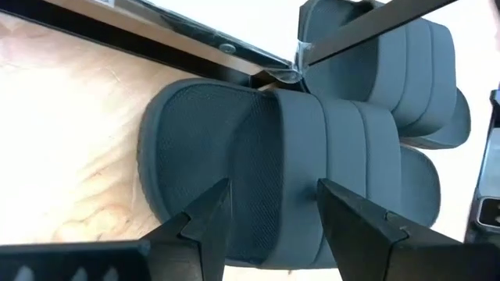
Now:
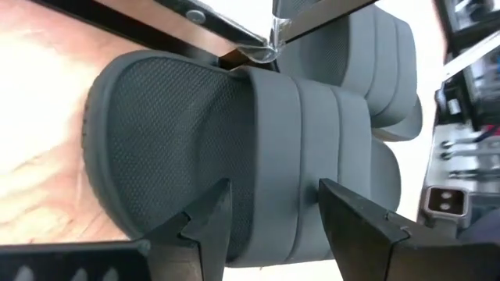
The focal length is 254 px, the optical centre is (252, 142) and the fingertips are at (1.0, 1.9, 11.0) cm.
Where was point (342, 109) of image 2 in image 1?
[367, 123]
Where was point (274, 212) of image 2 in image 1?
[300, 218]
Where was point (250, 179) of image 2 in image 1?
[279, 189]
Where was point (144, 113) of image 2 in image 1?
[186, 132]
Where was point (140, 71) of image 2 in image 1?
[183, 97]
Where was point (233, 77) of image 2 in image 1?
[262, 96]
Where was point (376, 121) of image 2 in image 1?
[410, 130]
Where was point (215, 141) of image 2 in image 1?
[248, 153]
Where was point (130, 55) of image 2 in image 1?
[175, 84]
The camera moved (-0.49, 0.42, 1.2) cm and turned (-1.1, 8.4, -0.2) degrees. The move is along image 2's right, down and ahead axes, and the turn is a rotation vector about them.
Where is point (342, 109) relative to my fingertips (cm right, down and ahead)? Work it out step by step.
Same point in image 1: (367, 123)
Lens distortion: small
With the camera's turn undone = (367, 123) rotated by (1.1, -8.4, 0.2) degrees = (325, 120)
Disparity in x = 325 − 342 = -17 px
Pixels from centre = 325 − 252 = 73 px
Depth = (focal length × move right − pixels from centre × move ahead) / disparity = (254 × (-0.49) − 73 × 1.2) / (-17) = (-124.46 − 87.6) / (-17) = -212.06 / (-17) = 12.5 cm
Right of the camera = (x − centre x) × depth / focal length = (342 − 252) × 12.5 / 254 = 4.4 cm
Down from the camera = (y − centre y) × depth / focal length = (109 − 142) × 12.5 / 254 = -1.6 cm
Offset = (right, down, depth) − fingertips = (4.4, -1.6, 12.5) − (1.0, 1.9, 11.0) = (3.4, -3.5, 1.5) cm
Between the fingers? no
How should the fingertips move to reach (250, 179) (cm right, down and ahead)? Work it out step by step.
Same point in image 1: (279, 189)
Lens distortion: small
With the camera's turn undone = (279, 189) rotated by (1.1, -8.4, 0.2) degrees = (241, 184)
Disparity in x = 241 − 250 = -9 px, too small to triangulate
Depth ≈ 10.0 cm
Right of the camera = (x − centre x) × depth / focal length = (250 − 252) × 10.0 / 254 = -0.1 cm
Down from the camera = (y − centre y) × depth / focal length = (179 − 142) × 10.0 / 254 = 1.5 cm
Offset = (right, down, depth) − fingertips = (-0.1, 1.5, 10.0) − (1.0, 1.9, 11.0) = (-1.1, -0.4, -1.0) cm
Between the fingers? yes
